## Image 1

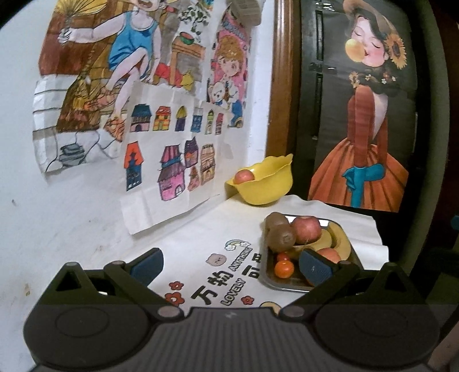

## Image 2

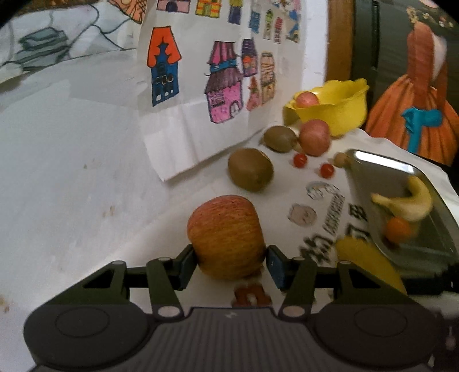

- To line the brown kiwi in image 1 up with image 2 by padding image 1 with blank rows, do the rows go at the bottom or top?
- Bottom.
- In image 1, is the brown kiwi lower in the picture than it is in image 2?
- Yes.
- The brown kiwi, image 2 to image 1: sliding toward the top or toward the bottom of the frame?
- Toward the bottom.
